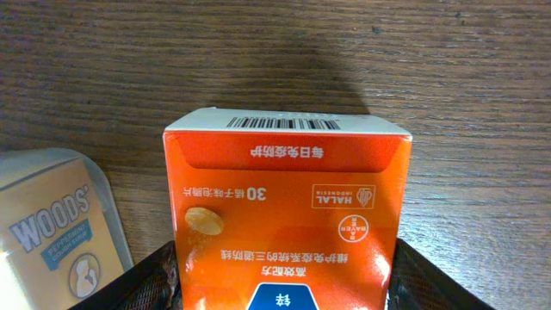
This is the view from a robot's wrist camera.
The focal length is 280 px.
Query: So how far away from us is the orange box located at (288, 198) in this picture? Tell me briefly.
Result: The orange box located at (288, 198) lies at roughly 3.1 inches from the camera.
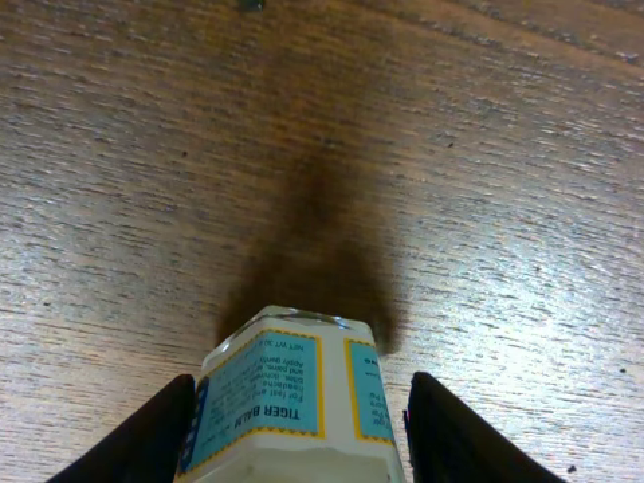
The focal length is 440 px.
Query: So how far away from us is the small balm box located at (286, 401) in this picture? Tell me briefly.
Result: The small balm box located at (286, 401) lies at roughly 2.7 inches from the camera.
